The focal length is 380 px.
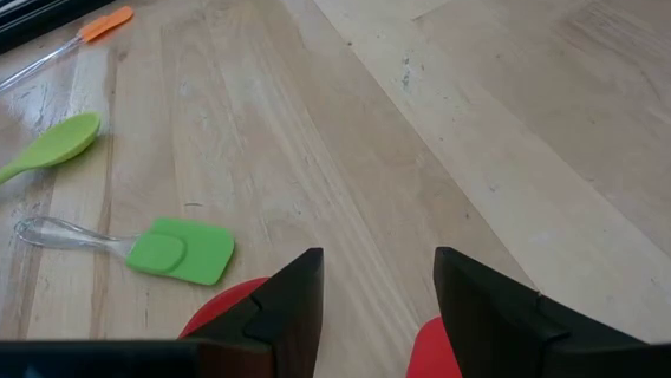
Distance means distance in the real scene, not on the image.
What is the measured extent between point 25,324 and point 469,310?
23.6cm

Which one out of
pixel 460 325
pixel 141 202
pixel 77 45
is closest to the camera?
pixel 460 325

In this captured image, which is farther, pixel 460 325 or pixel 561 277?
pixel 561 277

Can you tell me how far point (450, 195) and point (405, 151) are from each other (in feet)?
0.120

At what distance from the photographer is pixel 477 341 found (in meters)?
0.078

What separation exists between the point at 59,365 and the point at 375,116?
0.203 m

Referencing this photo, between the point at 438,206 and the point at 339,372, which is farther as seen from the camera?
the point at 438,206

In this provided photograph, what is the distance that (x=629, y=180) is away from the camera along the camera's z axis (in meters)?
0.156

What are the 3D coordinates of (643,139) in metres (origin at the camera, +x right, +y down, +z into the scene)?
(0.136, -0.022, 0.165)

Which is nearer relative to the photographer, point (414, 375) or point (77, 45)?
point (414, 375)

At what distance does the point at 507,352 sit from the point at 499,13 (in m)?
0.241

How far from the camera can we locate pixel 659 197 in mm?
148

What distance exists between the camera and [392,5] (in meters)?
0.289

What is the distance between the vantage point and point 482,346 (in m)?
0.077

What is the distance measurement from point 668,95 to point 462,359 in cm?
17.5

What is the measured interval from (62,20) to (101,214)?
14.07 inches

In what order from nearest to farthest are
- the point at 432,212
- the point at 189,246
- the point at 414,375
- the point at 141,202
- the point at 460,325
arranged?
the point at 460,325, the point at 414,375, the point at 432,212, the point at 189,246, the point at 141,202

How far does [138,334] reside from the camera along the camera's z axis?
181 millimetres

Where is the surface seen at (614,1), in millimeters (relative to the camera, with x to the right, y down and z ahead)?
(164, -110, 223)

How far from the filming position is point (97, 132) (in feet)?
0.939

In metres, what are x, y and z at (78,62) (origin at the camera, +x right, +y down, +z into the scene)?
(-0.261, -0.129, 0.393)

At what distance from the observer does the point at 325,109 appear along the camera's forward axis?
0.240 meters

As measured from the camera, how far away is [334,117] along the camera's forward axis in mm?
233
